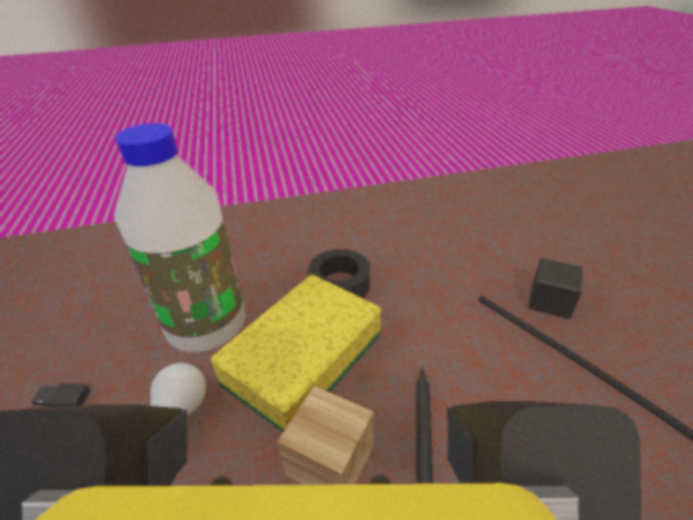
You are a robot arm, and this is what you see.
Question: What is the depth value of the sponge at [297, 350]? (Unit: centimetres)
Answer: 27.0 centimetres.

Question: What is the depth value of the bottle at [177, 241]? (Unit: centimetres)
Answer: 25.2 centimetres.

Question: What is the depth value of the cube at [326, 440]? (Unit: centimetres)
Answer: 21.5 centimetres.

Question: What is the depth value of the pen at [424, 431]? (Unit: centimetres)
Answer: 24.7 centimetres.

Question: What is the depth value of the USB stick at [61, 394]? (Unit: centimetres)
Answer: 27.4 centimetres.

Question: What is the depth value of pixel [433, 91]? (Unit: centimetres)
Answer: 265.6 centimetres.

